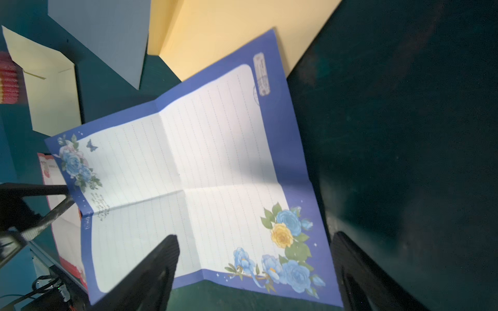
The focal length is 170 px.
(1) If you faced the camera, which of your ears, left or right, would be nearer to the cream envelope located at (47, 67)?
A) right B) left
Solution: A
(2) Taking the gripper as zero, is the cream envelope's sideways error toward the camera's right or left?
A) right B) left
Solution: B
